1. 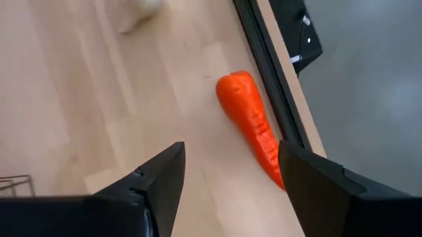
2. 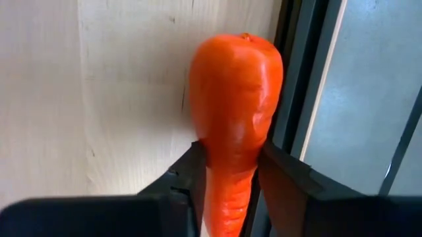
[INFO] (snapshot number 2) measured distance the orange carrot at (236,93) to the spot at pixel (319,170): 3.8 in.
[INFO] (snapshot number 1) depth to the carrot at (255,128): 8.4 in.
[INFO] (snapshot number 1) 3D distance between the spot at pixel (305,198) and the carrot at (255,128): 5.3 in.
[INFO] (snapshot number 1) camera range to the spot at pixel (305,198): 3.2 in.
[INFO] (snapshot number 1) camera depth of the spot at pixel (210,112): 9.7 in.
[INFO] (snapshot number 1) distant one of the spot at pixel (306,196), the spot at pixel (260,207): The spot at pixel (260,207).
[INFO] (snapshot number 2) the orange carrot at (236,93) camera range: 3.3 in.
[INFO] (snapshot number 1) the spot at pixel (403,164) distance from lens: 37.0 in.
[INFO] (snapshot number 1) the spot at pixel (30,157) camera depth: 10.5 in.
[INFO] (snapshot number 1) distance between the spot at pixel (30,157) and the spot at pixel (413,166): 51.8 in.
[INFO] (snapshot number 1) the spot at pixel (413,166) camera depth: 36.8 in.
